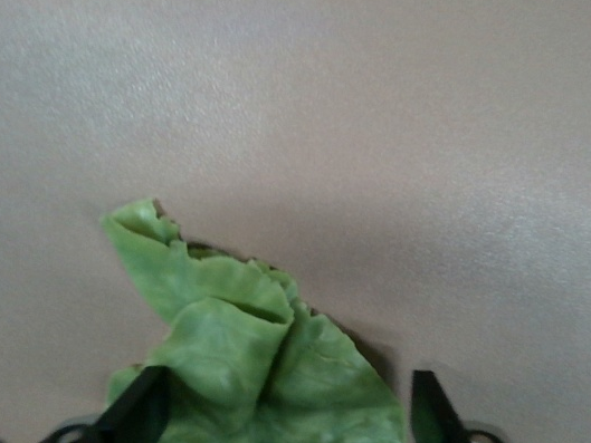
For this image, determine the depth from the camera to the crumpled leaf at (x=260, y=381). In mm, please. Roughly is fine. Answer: 141 millimetres
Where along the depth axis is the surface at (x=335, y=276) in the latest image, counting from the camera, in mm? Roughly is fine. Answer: 150 millimetres
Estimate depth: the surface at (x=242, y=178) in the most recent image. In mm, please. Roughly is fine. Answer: 145 millimetres
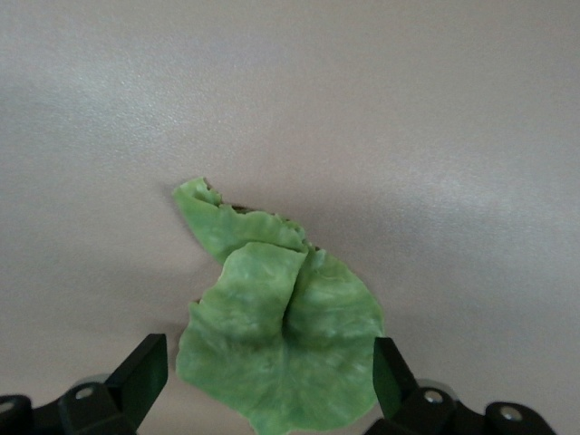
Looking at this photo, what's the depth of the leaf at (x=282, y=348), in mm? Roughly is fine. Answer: 179 millimetres
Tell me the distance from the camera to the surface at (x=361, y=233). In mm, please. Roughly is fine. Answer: 182 millimetres
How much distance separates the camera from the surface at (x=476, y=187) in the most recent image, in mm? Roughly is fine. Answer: 184 millimetres
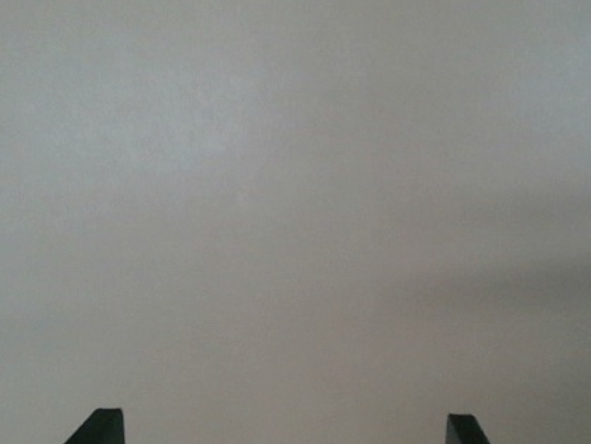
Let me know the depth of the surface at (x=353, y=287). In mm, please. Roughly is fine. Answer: 620 millimetres
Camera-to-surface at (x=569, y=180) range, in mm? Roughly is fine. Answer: 582 millimetres
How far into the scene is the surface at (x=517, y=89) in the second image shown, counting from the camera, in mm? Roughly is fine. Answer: 177 millimetres
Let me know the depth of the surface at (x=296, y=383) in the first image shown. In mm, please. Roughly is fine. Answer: 145 millimetres
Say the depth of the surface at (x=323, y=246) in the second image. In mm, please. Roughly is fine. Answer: 181 millimetres
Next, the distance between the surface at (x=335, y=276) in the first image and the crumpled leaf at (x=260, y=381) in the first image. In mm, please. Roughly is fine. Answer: 42 millimetres
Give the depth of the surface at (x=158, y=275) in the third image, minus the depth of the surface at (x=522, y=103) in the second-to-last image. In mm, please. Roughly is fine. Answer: 461 millimetres
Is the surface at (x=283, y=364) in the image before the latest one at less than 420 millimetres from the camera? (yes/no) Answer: yes
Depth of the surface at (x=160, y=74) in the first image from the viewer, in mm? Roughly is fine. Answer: 141 millimetres
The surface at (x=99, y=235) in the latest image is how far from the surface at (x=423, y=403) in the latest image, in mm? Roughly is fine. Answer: 426 millimetres
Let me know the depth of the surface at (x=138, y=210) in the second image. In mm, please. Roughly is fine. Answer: 169 millimetres
